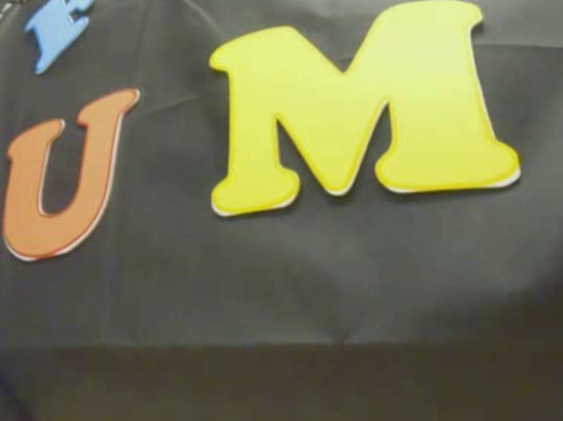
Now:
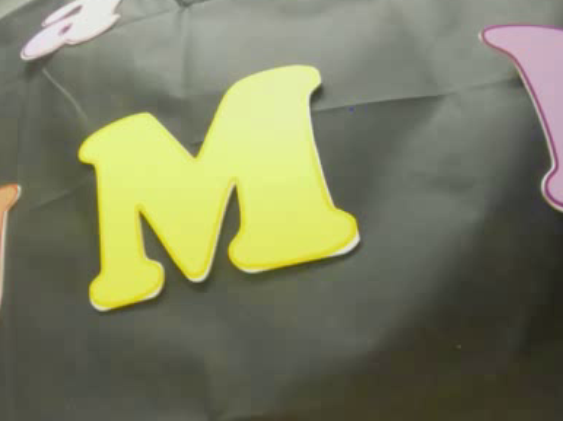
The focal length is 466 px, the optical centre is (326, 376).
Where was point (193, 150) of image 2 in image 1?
[341, 66]
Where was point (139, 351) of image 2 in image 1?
[261, 263]
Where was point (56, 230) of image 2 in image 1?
[176, 136]
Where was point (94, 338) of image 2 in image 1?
[211, 246]
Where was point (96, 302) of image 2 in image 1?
[219, 207]
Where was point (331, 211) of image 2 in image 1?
[492, 143]
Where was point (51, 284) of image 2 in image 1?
[167, 188]
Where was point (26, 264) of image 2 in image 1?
[140, 166]
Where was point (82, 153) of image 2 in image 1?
[213, 60]
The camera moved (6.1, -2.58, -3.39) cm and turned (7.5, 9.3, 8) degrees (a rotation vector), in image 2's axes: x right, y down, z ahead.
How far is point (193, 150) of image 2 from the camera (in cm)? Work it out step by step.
In image 1: (341, 66)
Lens distortion: too large to triangulate
Depth ≈ 53.0 cm
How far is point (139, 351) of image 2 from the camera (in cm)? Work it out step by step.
In image 1: (261, 263)
Lens distortion: too large to triangulate
Depth ≈ 53.9 cm
